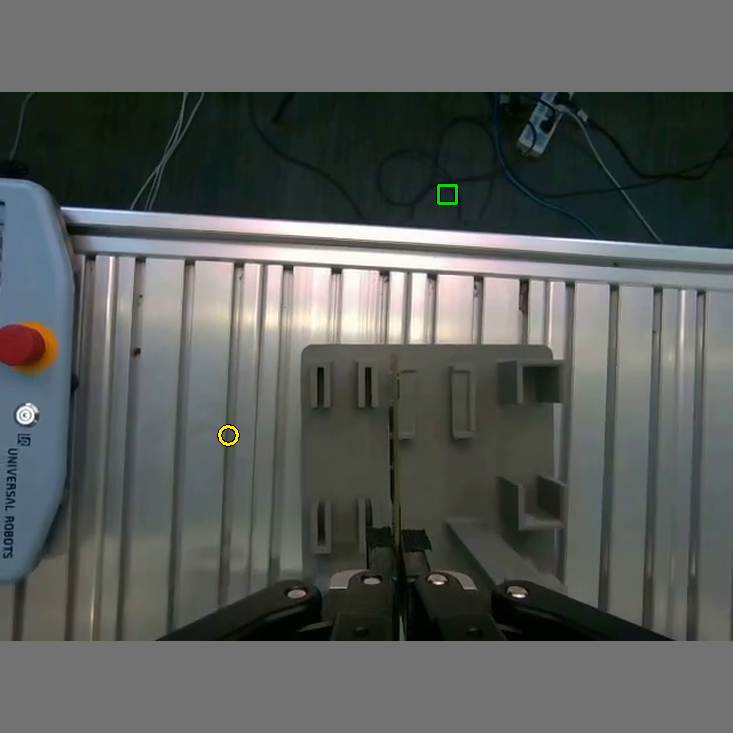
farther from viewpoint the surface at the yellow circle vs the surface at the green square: the surface at the green square
